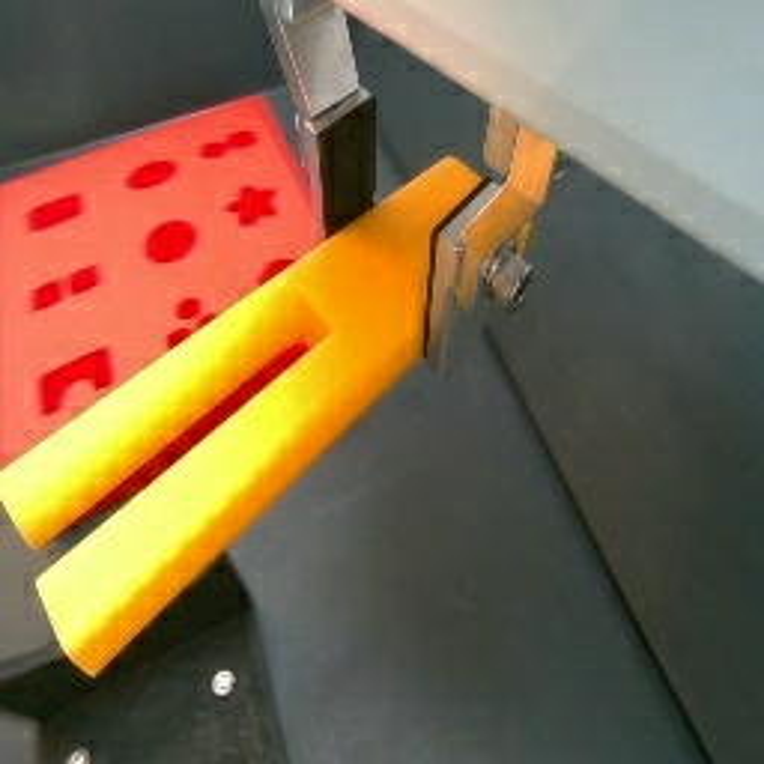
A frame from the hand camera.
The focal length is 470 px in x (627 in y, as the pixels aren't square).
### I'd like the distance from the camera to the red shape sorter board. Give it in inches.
13.4 inches

